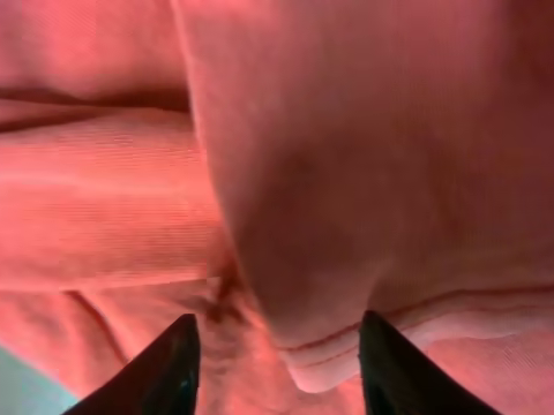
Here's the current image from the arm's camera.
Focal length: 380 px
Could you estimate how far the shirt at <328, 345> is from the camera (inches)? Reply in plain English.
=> The shirt at <328, 345> appears at a camera distance of 4.5 in.
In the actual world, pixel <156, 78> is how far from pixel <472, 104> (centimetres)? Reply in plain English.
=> The Euclidean distance from pixel <156, 78> to pixel <472, 104> measures 8.2 cm.
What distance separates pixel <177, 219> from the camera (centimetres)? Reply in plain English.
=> In camera coordinates, pixel <177, 219> has a depth of 11.0 cm.
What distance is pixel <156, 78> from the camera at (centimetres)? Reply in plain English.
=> The estimated depth of pixel <156, 78> from the camera is 9.9 cm.
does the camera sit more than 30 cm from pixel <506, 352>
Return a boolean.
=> false
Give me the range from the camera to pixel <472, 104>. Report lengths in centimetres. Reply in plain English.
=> The camera is separated from pixel <472, 104> by 9.3 cm.
